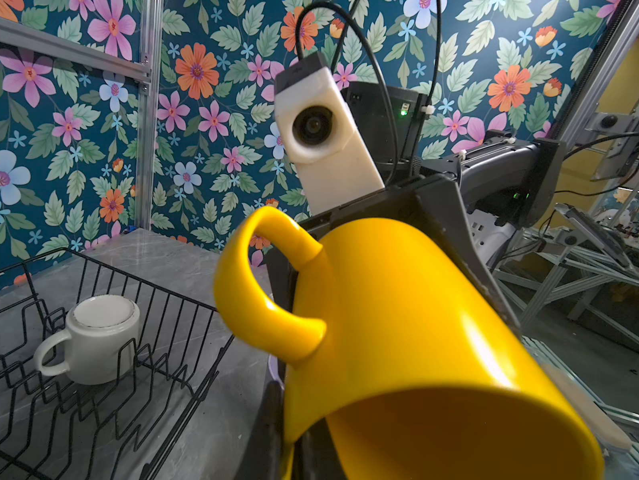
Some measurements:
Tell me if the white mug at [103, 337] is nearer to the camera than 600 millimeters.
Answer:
yes
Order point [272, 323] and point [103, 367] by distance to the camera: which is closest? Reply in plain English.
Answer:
Between point [272, 323] and point [103, 367], the one that comes first in depth is point [272, 323].
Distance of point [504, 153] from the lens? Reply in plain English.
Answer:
The distance between the lens and point [504, 153] is 351 millimeters.
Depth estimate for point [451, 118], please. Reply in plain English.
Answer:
Looking through the camera, point [451, 118] is about 688 millimeters away.
